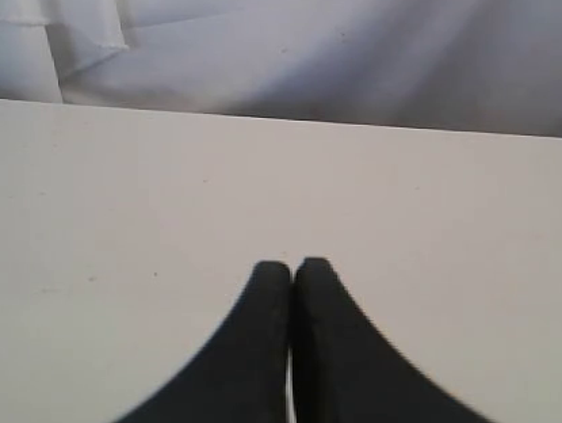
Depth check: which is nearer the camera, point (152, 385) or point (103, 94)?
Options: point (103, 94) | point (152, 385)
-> point (152, 385)
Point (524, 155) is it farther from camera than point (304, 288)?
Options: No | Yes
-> Yes
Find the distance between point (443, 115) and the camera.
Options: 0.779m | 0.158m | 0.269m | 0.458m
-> 0.779m
